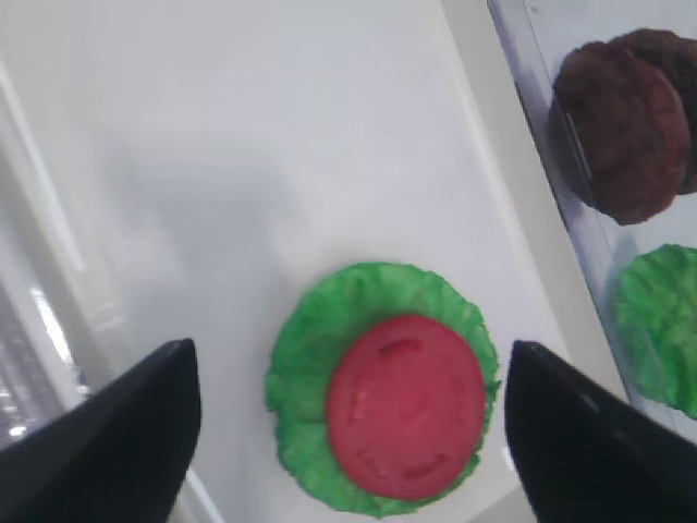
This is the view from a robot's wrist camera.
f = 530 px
Of the tomato slice and the green lettuce seen at 657,289, the fingers are closer to the tomato slice.
